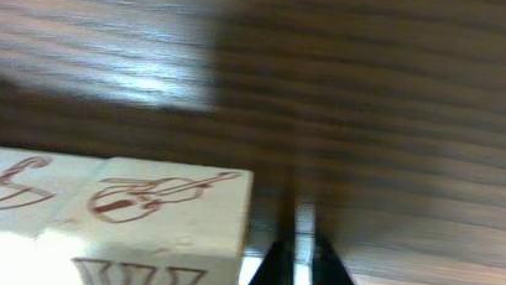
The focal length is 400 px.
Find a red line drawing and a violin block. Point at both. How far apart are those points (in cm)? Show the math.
Red line drawing: pixel (130, 200), depth ≈ 7.9 cm
Violin block: pixel (141, 239), depth ≈ 7.1 cm
Offset across the image ≈ 0.8 cm
Depth offset = 7.9 - 7.1 = 0.8 cm
Total distance = √(offset across the image² + depth offset²) = √(0.8² + 0.8²) = 1.1 cm
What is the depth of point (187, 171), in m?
0.088
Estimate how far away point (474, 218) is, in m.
0.095
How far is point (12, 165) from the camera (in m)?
0.085
